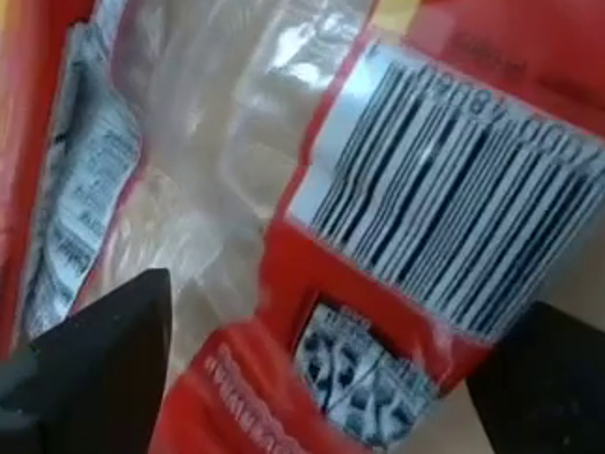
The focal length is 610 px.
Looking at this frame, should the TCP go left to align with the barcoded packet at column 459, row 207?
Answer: nope
